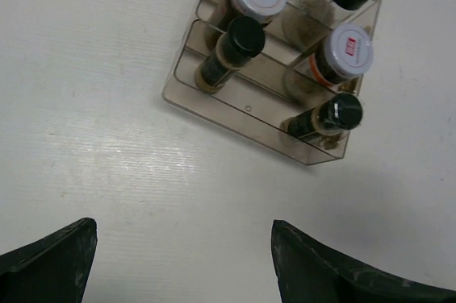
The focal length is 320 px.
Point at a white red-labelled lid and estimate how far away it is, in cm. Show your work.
Location: (349, 48)
Opposite edges: (331, 32), (368, 69)
Size in the image = √((368 - 331)² + (69 - 32)²) = 52 px
True size ≈ 6.1 cm
Depth = focal length × true size / size in the image = 320 × 6.1 / 52 = 37.5 cm
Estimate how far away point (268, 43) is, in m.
0.44
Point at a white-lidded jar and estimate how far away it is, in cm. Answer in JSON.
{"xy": [262, 8], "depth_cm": 32.7}
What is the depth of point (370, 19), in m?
0.43
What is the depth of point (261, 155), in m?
0.42
